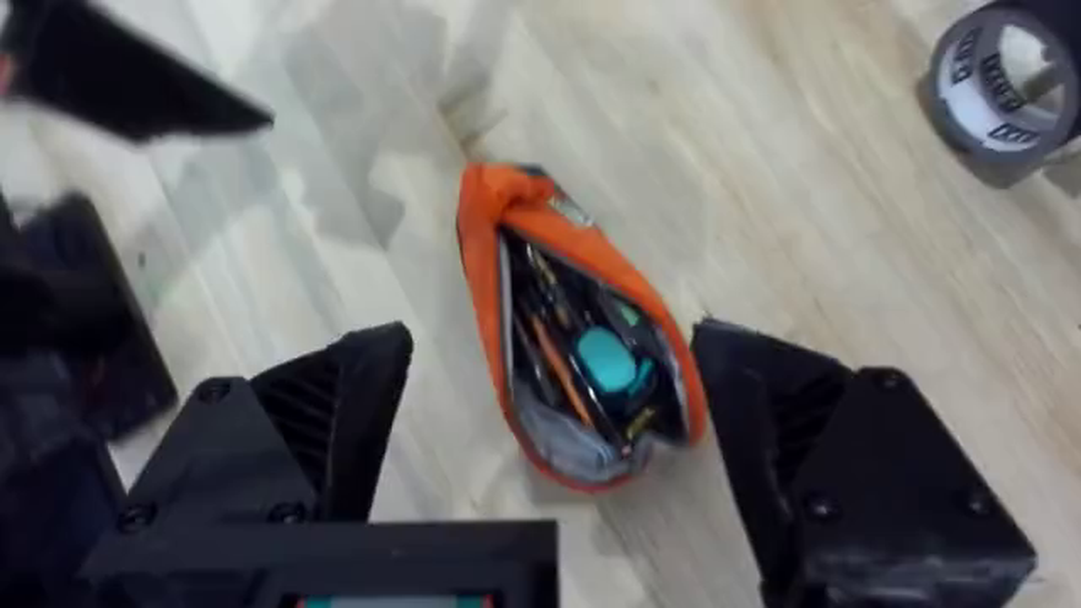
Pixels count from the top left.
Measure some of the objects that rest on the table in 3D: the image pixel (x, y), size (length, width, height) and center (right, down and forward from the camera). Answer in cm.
1. orange pencil case: [590, 369], [21.0, 11.4, 9.8], [2.2, 0.6, 39.4] cm

